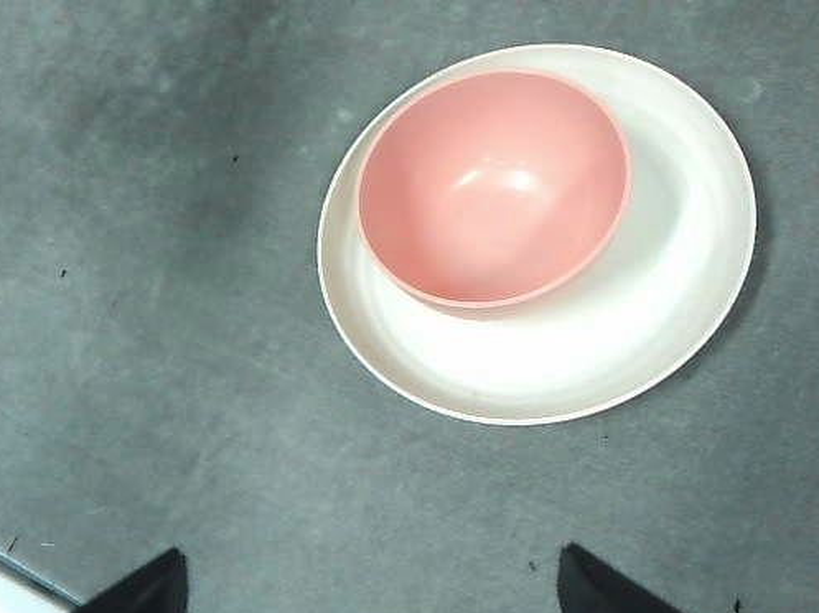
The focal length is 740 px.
<question>Which way, left or right, is the correct direction to pan the camera to centre the white plate at (564, 355)?</question>
<answer>Right</answer>
<question>Using clock directions with 12 straight ahead, is the white plate at (564, 355) nearer 9 o'clock or 3 o'clock for someone behind the camera facing the same way?</question>
<answer>3 o'clock</answer>
